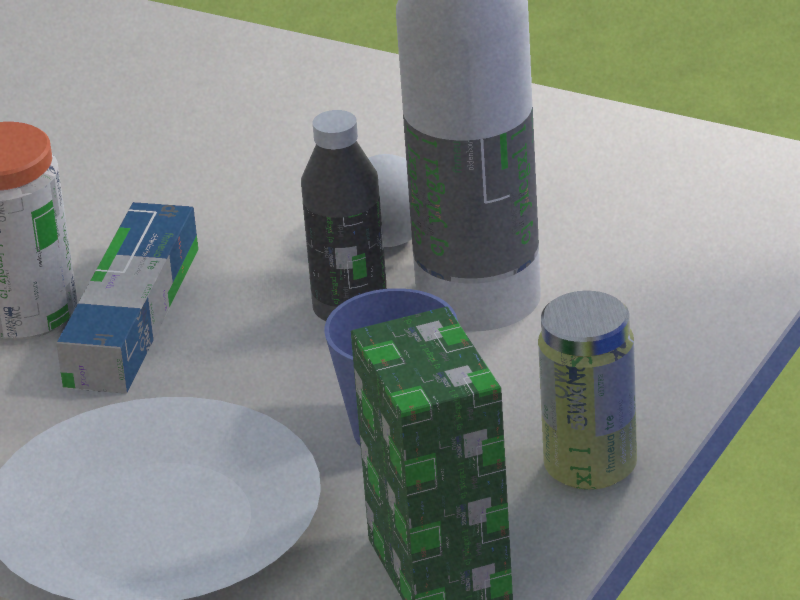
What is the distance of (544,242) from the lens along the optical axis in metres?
2.315

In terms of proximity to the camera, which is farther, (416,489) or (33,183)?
(33,183)

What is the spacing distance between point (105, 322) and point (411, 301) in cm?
22.1

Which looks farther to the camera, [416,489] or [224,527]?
[224,527]

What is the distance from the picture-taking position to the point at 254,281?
2.297 metres

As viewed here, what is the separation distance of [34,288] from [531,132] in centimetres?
36.1

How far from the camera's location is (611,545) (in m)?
2.025

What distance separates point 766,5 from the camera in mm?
4334

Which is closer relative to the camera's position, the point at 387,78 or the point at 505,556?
the point at 505,556

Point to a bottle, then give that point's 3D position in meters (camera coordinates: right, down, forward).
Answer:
(341, 215), at (-0.040, -0.058, 2.193)

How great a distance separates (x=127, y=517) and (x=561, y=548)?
0.282 m

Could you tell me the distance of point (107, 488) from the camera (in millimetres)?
2099

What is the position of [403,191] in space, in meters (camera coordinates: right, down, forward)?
(0.002, -0.077, 2.282)

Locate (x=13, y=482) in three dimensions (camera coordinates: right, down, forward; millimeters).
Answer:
(-250, 118, 2085)

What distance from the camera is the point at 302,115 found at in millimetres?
2483

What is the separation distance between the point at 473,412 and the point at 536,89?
642 millimetres

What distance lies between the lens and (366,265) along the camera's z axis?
2.221 meters

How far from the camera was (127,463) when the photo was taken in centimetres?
211.8
